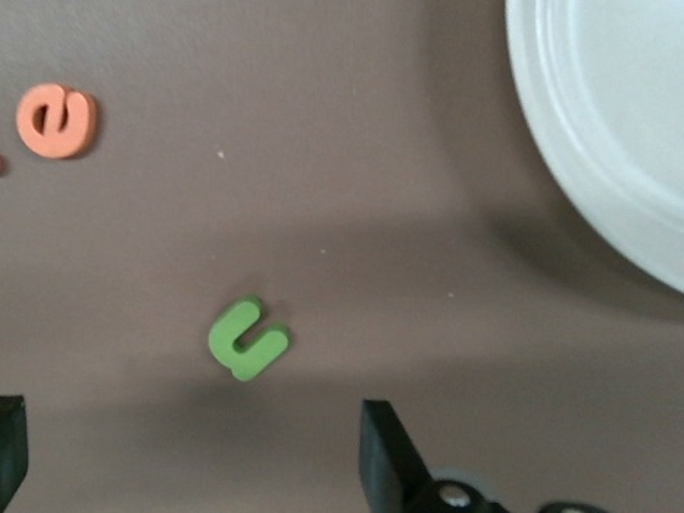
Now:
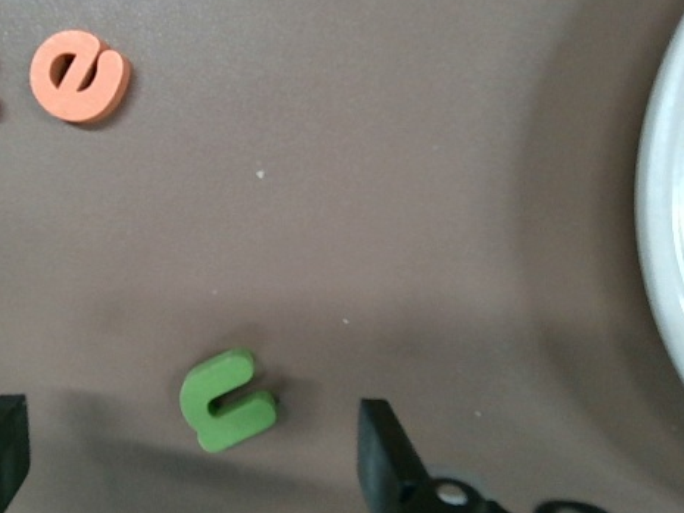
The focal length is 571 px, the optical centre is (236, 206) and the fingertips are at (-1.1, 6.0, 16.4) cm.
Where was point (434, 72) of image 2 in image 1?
[337, 30]
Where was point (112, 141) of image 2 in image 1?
[98, 163]
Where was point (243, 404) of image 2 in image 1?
[260, 338]
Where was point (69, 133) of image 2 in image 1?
[63, 166]
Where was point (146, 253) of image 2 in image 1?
[151, 242]
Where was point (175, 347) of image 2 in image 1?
[196, 308]
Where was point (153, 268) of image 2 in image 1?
[160, 252]
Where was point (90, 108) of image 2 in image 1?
[72, 142]
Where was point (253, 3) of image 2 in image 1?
[175, 18]
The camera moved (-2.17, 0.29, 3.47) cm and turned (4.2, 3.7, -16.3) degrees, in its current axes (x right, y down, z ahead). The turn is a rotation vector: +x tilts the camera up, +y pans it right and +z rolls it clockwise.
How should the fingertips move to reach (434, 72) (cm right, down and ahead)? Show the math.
In image 1: (337, 30)
Lens distortion: small
Without the rotation = (337, 30) rotated by (-4.2, -3.7, 16.3) degrees = (336, 105)
Disparity in x = 336 − 434 = -98 px
Pixels from centre = 336 − 236 = 100 px
Depth = (focal length × move right − pixels from centre × move ahead) / disparity = (571 × (-2.17) − 100 × 3.47) / (-98) = (-1239.07 − 347) / (-98) = -1586.07 / (-98) = 16.2 cm
Right of the camera = (x − centre x) × depth / focal length = (434 − 236) × 16.2 / 571 = 5.6 cm
Down from the camera = (y − centre y) × depth / focal length = (72 − 206) × 16.2 / 571 = -3.8 cm
From the fingertips = (right, down, depth) − fingertips = (5.6, -3.8, 16.2) − (-1.1, 6.0, 16.4) = (6.7, -9.8, -0.2) cm
Between the fingers? no
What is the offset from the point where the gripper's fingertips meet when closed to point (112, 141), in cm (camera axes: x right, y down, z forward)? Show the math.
In image 1: (98, 163)
Lens distortion: small
Without the rotation = (98, 163) rotated by (-4.2, -3.7, 16.3) degrees = (72, 161)
Disparity in x = 72 − 112 = -40 px
Pixels from centre = 72 − 236 = -164 px
Depth = (focal length × move right − pixels from centre × move ahead) / disparity = (571 × (-2.17) − (-164) × 3.47) / (-40) = (-1239.07 − (-569.08)) / (-40) = -669.99 / (-40) = 16.7 cm
Right of the camera = (x − centre x) × depth / focal length = (112 − 236) × 16.7 / 571 = -3.6 cm
Down from the camera = (y − centre y) × depth / focal length = (141 − 206) × 16.7 / 571 = -1.9 cm
From the fingertips = (right, down, depth) − fingertips = (-3.6, -1.9, 16.7) − (-1.1, 6.0, 16.4) = (-2.5, -7.9, 0.3) cm
Between the fingers? no
